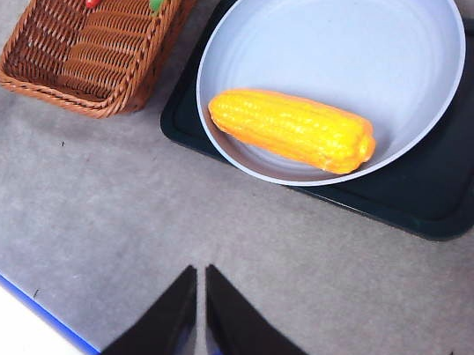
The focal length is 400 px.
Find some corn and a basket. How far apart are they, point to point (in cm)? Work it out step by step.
Corn: pixel (322, 136), depth ≈ 26.7 cm
Basket: pixel (91, 62), depth ≈ 43.5 cm
Gap in the image plane ≈ 22.3 cm
Depth gap = 43.5 − 26.7 = 16.8 cm
Distance = √(gap in the image plane² + depth gap²) = √(22.3² + 16.8²) = 27.9 cm
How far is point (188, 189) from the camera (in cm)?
34.9
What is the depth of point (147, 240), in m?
0.35
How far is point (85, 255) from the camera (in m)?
0.37
